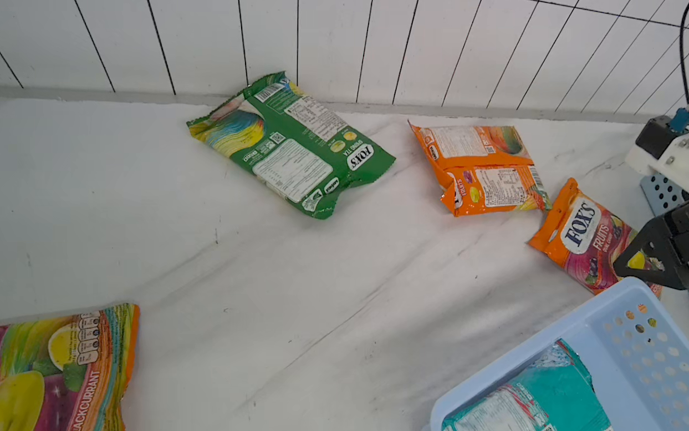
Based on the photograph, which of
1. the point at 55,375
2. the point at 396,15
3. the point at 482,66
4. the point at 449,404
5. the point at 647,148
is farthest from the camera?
the point at 482,66

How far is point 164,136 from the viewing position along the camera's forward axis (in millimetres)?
430

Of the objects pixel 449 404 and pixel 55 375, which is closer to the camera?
pixel 449 404

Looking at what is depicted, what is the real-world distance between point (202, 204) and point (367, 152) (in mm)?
178

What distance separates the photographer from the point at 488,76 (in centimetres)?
51.3

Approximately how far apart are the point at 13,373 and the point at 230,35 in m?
0.330

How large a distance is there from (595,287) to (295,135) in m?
0.376

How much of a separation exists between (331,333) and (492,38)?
1.276ft

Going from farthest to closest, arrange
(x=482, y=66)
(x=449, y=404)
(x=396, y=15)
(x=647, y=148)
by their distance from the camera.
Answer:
1. (x=482, y=66)
2. (x=396, y=15)
3. (x=647, y=148)
4. (x=449, y=404)

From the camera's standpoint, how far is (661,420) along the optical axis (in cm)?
31.3

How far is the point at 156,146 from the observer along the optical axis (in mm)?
421

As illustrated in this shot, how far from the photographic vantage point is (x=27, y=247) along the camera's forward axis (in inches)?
13.74

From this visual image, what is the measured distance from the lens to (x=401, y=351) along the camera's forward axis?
0.334m

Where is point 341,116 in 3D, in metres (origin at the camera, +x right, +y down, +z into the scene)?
(0.002, -0.112, 0.483)

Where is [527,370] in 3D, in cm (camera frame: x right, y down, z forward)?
(16.7, 13.2, 30.6)

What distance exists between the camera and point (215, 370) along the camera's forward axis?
30.9 cm

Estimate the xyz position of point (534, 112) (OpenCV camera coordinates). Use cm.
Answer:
(31.2, -15.6, 58.5)

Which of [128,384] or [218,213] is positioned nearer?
[128,384]

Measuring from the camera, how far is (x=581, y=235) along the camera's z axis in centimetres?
41.3

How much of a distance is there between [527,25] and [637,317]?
34.9cm

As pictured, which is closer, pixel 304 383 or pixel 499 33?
pixel 304 383

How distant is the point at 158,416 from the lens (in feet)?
0.945

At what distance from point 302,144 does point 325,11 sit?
0.432 feet
